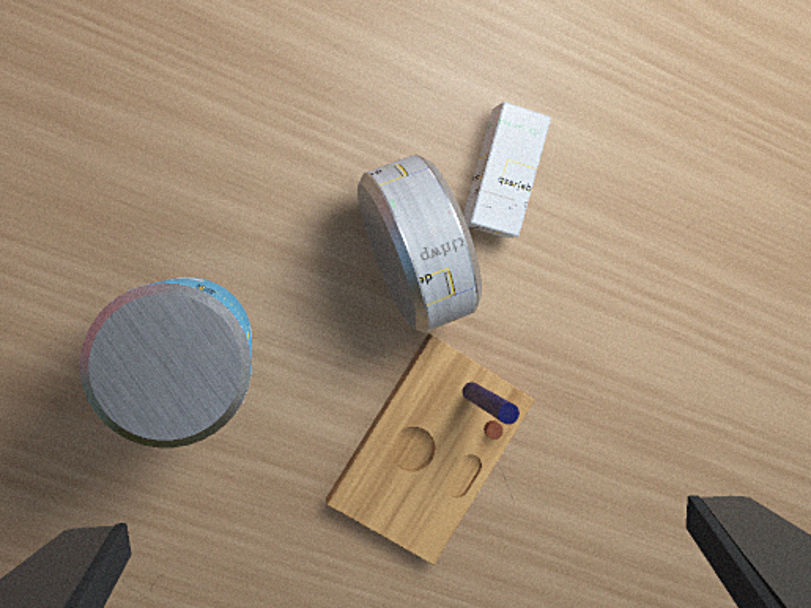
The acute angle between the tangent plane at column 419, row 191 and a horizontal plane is 35°.
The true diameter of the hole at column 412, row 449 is 0.025 metres.
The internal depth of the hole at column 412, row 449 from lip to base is 0.007 metres.
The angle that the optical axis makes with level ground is 79°.
